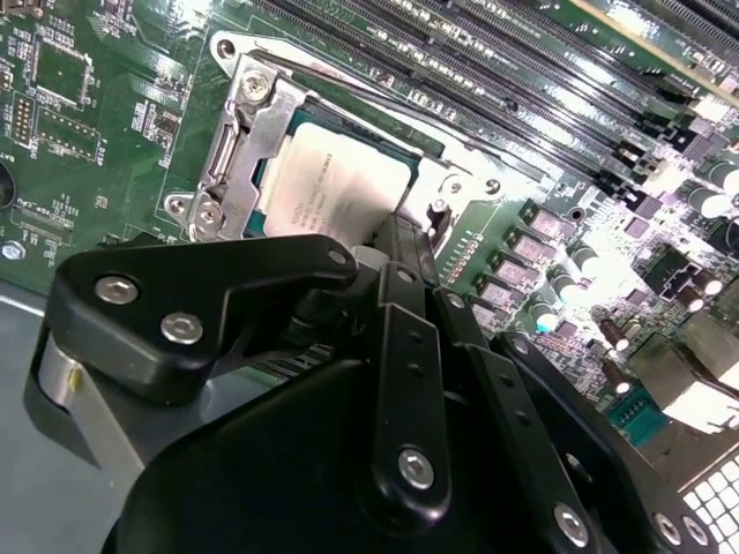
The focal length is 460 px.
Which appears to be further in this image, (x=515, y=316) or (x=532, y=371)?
(x=515, y=316)

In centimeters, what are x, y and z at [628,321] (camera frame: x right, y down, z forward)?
(10.1, 1.8, 17.6)

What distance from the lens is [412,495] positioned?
59 mm

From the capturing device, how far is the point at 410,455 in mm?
64

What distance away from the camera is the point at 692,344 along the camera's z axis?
0.551ft

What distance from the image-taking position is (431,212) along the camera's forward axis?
163 mm

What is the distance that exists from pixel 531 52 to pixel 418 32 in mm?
33

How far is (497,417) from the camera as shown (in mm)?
81

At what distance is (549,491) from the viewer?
2.69 inches

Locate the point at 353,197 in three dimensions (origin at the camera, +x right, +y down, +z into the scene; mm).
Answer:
(-4, -25, 148)

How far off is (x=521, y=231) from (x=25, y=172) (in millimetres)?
172

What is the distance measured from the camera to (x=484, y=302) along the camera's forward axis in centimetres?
16.8

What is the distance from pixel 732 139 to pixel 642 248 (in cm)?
4.2

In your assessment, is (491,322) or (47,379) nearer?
(47,379)

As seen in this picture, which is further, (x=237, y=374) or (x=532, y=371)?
(x=237, y=374)

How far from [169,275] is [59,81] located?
0.353ft

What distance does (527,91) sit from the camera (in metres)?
0.137
